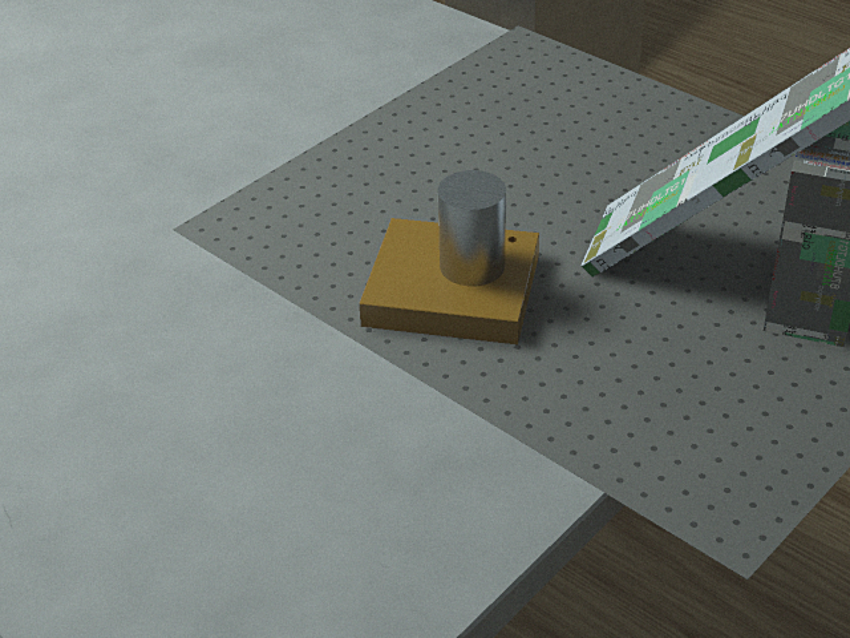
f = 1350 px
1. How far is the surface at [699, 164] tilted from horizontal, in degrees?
46°
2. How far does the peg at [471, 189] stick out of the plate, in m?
0.06 metres
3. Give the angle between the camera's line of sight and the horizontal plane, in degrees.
41°
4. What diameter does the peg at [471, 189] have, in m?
0.04 metres
